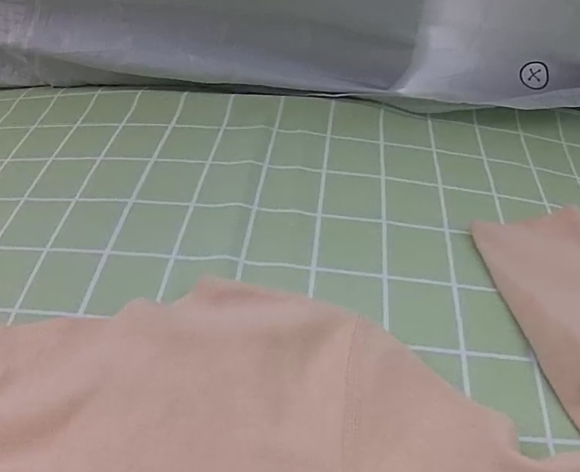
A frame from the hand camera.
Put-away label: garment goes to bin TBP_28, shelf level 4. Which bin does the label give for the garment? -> Bin TBP_28
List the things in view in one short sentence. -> There is pink clothing, a green cloth with white grid lines, and a grey plastic-like sheet or bag.
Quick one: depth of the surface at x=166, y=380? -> 9.5 inches
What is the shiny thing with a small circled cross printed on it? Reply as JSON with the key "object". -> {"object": "grey plastic-like sheet or bag"}
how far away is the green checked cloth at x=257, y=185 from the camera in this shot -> 14.2 inches
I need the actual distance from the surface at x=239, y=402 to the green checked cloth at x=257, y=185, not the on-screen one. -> 6.4 inches
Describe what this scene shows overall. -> A pale pink garment lies on a green surface covered with a grid of white lines, with one visible seam near its shoulder. Another pink piece of fabric sits at the right edge. A shiny grey plastic-like sheet or bag runs along the back.
